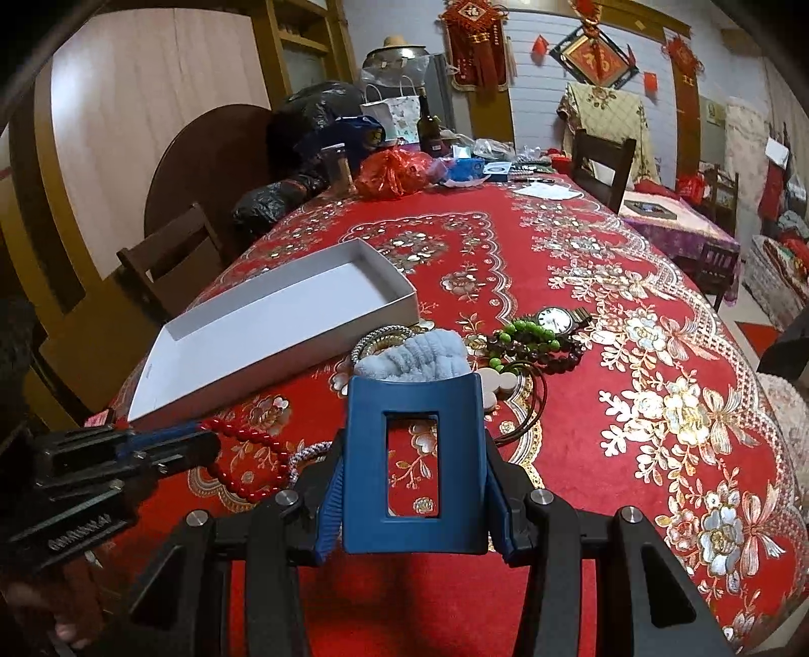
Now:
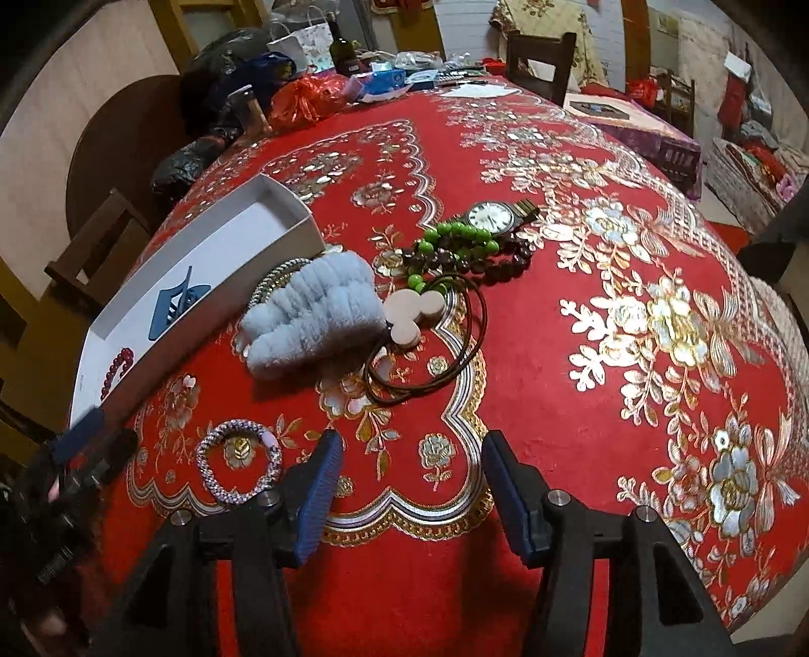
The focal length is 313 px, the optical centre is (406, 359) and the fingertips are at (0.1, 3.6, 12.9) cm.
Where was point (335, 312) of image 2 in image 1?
[442, 375]
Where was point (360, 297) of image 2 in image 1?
[460, 368]
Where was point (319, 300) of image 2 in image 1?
[429, 363]
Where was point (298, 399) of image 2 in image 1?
[393, 435]
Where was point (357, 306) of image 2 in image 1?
[458, 374]
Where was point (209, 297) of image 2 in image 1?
[313, 339]
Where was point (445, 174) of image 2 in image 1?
[519, 274]
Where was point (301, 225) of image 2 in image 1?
[406, 299]
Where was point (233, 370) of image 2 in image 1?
[331, 402]
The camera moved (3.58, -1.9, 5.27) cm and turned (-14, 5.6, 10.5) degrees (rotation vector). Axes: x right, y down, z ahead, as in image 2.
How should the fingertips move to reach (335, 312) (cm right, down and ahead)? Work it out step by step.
Same point in image 1: (442, 375)
Lens distortion: small
Without the rotation = (442, 375) rotated by (14, -5.6, -10.5) degrees = (407, 294)
Parallax in x = 407 − 335 = 72 px
Pixels from centre = 407 − 406 = 1 px
Depth = (focal length × move right − pixels from centre × move ahead) / parallax = (313 × 3.58 − 1 × 5.27) / 72 = (1120.54 − 5.27) / 72 = 1115.27 / 72 = 15.5 cm
Right of the camera = (x − centre x) × depth / focal length = (335 − 406) × 15.5 / 313 = -3.5 cm
Down from the camera = (y − centre y) × depth / focal length = (312 − 359) × 15.5 / 313 = -2.3 cm
Offset = (right, down, depth) − fingertips = (-3.5, -2.3, 15.5) − (0.1, 3.6, 12.9) = (-3.6, -5.9, 2.6) cm
Between the fingers? no
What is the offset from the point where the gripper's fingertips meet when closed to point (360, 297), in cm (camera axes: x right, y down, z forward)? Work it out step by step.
Same point in image 1: (460, 368)
Lens distortion: small
Without the rotation = (460, 368) rotated by (14, -5.6, -10.5) degrees = (424, 284)
Parallax in x = 424 − 360 = 64 px
Pixels from centre = 424 − 406 = 18 px
Depth = (focal length × move right − pixels from centre × move ahead) / parallax = (313 × 3.58 − 18 × 5.27) / 64 = (1120.54 − 94.86) / 64 = 1025.68 / 64 = 16.0 cm
Right of the camera = (x − centre x) × depth / focal length = (360 − 406) × 16.0 / 313 = -2.4 cm
Down from the camera = (y − centre y) × depth / focal length = (297 − 359) × 16.0 / 313 = -3.2 cm
Offset = (right, down, depth) − fingertips = (-2.4, -3.2, 16.0) − (0.1, 3.6, 12.9) = (-2.5, -6.8, 3.1) cm
Between the fingers? no
